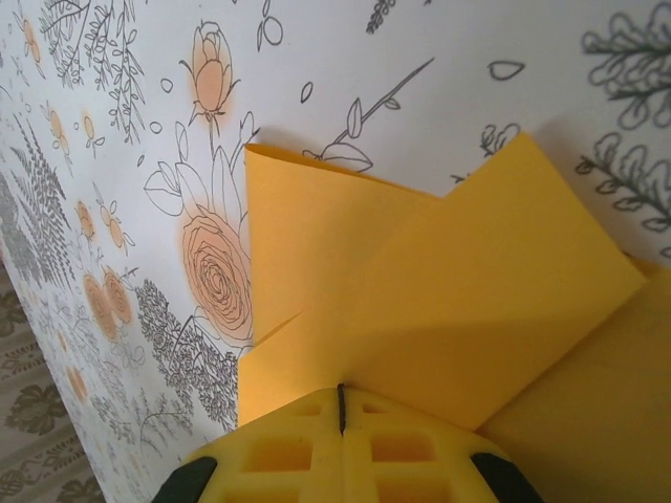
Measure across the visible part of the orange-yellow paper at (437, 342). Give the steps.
Real size ≈ 3.4 cm
Edge pixels: (365, 257), (496, 411)
Size in pixels = √((496 - 365)² + (411 - 257)²) = 202 px
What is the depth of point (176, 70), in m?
0.102
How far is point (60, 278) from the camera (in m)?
0.280
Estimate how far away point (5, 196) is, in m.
0.331
